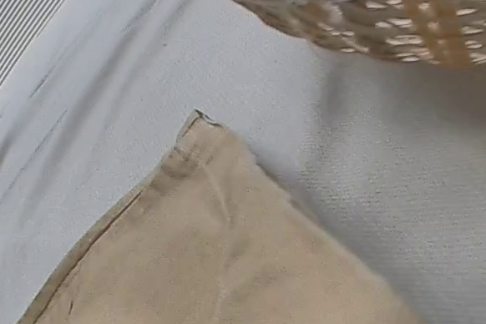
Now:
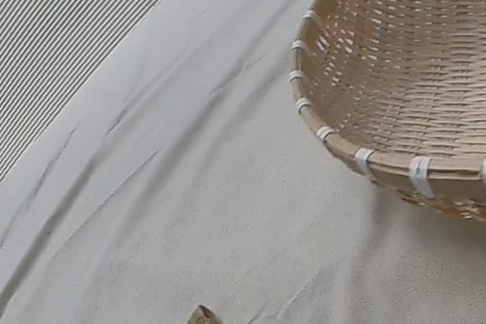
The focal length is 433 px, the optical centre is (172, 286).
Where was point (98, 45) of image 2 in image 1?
[29, 27]
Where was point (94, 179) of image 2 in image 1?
[11, 158]
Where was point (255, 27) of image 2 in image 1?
out of view
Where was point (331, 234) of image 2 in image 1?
[264, 152]
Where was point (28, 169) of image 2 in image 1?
out of view
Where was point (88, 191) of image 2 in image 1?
[3, 171]
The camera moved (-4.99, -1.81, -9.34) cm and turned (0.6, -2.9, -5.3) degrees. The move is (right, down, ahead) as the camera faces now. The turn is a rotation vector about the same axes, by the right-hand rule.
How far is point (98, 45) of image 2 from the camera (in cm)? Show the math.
In image 1: (29, 27)
Lens distortion: too large to triangulate
Estimated depth ≈ 112.6 cm
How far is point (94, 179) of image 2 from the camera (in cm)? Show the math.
In image 1: (11, 158)
Lens distortion: too large to triangulate
Estimated depth ≈ 63.7 cm
